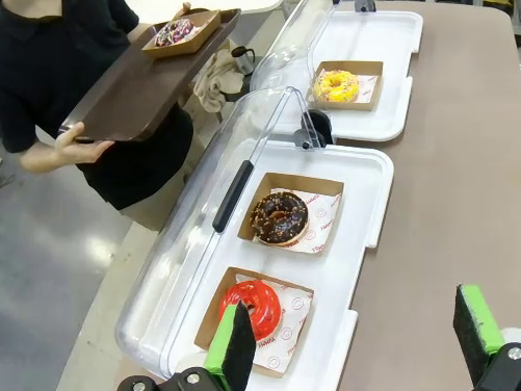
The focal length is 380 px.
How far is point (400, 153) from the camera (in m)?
0.65
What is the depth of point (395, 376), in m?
0.44
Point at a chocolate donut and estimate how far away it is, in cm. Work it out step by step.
Location: (279, 220)
Opposite edges: (251, 218), (308, 218)
Size in the image = 308 - 251 = 57 px
Physical size ~ 9.2 cm
Distance from the camera = focal length * physical size / size in the image = 380 * 9.2 / 57 = 61.3 cm
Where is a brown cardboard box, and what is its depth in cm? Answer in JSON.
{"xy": [274, 181], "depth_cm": 64.4}
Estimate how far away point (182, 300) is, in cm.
37.9
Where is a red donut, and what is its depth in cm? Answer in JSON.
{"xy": [258, 295], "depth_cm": 50.9}
